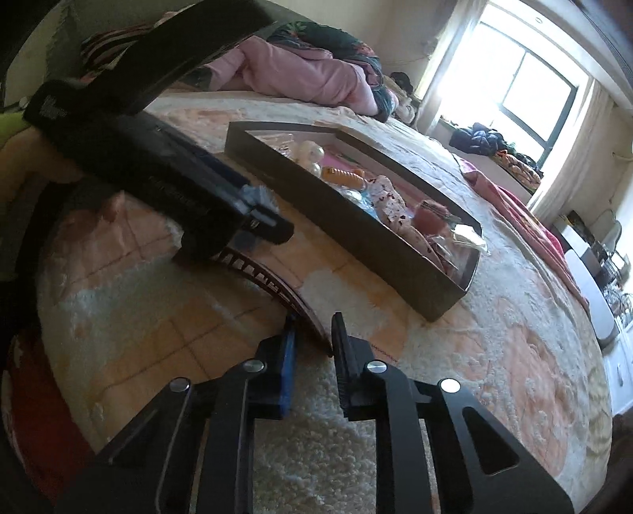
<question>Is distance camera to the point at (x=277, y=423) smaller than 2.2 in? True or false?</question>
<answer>false</answer>
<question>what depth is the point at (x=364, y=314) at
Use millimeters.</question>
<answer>151 mm</answer>
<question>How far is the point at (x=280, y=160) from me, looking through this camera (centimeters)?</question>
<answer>21.1 cm</answer>
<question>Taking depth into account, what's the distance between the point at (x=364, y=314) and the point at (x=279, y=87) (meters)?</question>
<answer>0.830 m</answer>
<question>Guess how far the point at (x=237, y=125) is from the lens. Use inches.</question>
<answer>10.1 in</answer>
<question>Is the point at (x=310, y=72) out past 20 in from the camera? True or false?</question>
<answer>true</answer>
